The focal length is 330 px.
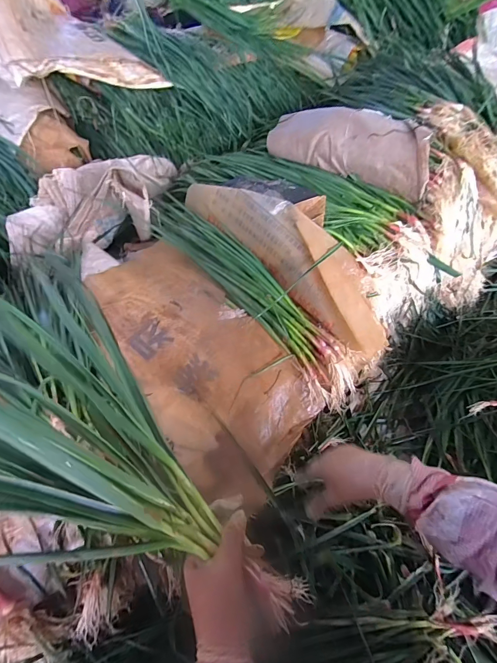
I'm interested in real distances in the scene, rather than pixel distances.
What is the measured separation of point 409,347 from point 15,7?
1431 mm

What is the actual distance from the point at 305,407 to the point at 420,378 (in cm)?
39.5

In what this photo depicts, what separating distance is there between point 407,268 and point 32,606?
89.3 centimetres

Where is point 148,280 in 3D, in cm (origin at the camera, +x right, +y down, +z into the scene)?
(-22.1, -11.3, 71.8)

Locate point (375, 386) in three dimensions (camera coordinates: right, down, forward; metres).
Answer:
(0.339, 0.148, 0.871)

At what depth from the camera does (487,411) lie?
736mm

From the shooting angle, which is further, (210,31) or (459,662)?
(210,31)

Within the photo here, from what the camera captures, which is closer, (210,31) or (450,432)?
(450,432)

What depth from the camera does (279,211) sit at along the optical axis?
678mm

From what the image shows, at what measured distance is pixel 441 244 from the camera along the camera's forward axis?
2.519ft

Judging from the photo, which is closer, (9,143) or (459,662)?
(459,662)

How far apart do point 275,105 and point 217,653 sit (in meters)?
1.419

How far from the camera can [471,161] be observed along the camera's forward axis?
722 mm

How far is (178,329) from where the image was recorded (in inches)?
24.86

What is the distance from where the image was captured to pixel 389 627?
0.513 meters

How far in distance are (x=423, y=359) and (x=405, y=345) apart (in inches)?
2.44

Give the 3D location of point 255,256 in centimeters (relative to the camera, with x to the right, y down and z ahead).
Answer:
(1.6, -16.6, 72.4)

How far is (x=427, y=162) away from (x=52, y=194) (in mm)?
927

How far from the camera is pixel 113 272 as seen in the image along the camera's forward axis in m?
0.719

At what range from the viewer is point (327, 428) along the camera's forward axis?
824mm

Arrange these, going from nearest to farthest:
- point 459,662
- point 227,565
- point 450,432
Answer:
point 227,565
point 459,662
point 450,432

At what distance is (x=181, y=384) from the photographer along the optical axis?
1.872 ft

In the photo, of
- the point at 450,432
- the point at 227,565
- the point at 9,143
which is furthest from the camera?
the point at 9,143
